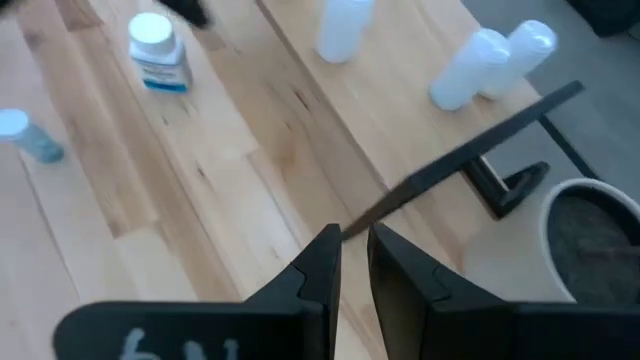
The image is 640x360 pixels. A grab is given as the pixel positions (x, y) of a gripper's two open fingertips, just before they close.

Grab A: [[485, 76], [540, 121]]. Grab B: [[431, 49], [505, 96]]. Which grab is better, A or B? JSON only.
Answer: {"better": "B", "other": "finger_hits_object"}

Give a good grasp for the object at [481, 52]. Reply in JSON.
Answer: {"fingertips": [[441, 51], [496, 94]]}

